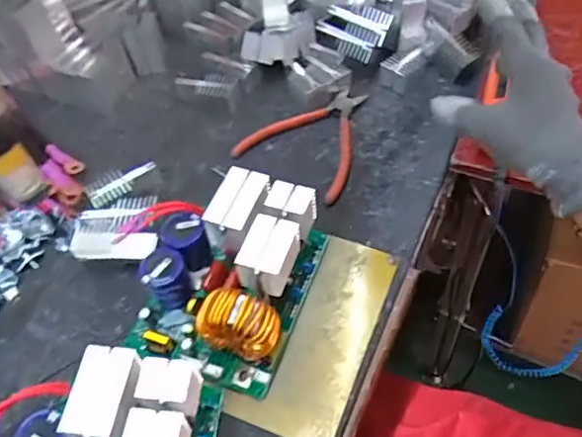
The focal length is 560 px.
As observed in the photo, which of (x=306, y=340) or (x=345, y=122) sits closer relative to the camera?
(x=306, y=340)

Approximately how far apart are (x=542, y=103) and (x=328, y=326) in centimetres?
22.3

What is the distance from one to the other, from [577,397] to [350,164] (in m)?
0.828

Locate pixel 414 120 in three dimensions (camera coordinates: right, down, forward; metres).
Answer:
(0.126, -0.101, 0.568)

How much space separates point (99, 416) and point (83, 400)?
0.016 m

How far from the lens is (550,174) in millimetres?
367

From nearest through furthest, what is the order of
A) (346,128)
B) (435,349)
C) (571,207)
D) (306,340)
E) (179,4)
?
(571,207) < (306,340) < (346,128) < (179,4) < (435,349)

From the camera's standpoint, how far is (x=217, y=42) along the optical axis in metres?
0.642

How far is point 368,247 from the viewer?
0.475 meters

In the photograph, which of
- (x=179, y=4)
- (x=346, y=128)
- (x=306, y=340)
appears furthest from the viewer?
(x=179, y=4)

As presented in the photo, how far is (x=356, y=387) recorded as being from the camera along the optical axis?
1.327 ft

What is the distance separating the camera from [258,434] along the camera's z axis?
0.390m

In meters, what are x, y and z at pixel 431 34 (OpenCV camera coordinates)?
(0.153, -0.201, 0.606)

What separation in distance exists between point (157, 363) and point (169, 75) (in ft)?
1.316

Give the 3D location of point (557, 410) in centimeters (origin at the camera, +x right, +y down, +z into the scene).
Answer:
(51.8, 37.3, 107.9)

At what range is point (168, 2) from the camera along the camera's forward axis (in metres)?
0.684

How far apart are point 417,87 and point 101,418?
43.8cm

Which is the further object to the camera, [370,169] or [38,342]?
[370,169]

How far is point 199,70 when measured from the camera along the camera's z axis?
2.049ft

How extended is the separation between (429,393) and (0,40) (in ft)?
1.951

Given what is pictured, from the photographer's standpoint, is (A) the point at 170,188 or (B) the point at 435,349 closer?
(A) the point at 170,188

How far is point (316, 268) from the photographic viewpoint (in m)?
0.464

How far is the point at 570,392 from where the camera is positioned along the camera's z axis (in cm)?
106.4
